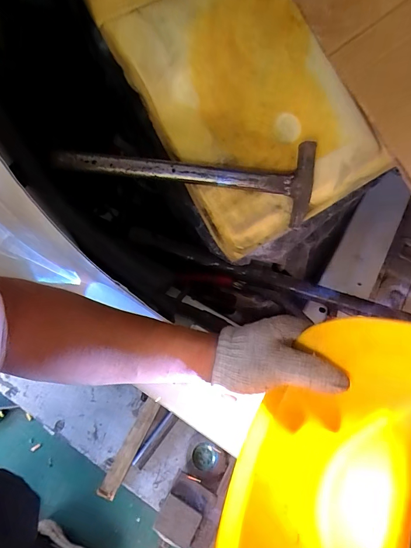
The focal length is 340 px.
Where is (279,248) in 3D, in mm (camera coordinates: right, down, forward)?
(101, -35, 456)

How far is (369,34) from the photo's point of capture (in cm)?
42.5

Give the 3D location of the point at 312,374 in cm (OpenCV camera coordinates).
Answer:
(9.4, 8.8, 29.5)

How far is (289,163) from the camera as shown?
0.423 meters

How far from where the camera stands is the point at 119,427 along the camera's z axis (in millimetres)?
793

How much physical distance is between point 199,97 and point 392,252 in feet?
1.603

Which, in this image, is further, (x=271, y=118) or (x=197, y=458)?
(x=197, y=458)

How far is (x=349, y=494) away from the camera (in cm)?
29.3

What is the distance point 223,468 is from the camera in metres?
0.755

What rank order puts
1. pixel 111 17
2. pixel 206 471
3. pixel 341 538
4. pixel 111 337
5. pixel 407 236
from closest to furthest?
pixel 341 538
pixel 111 337
pixel 111 17
pixel 407 236
pixel 206 471

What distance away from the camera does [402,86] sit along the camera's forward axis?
2.042 ft

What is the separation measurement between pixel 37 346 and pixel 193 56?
369 millimetres

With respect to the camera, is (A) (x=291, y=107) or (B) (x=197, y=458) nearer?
(A) (x=291, y=107)

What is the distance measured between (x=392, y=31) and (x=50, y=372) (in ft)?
1.909

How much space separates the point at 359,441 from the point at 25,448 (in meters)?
1.316

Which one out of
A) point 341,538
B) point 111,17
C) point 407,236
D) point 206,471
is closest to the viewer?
point 341,538

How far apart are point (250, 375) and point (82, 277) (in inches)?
9.83

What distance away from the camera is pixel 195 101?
40.0 centimetres

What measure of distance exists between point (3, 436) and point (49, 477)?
0.228 metres

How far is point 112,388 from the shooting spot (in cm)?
82.6

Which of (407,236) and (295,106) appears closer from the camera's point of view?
(295,106)

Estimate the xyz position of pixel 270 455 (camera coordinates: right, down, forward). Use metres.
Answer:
(0.060, 0.170, 0.315)

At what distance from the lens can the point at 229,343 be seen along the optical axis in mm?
327
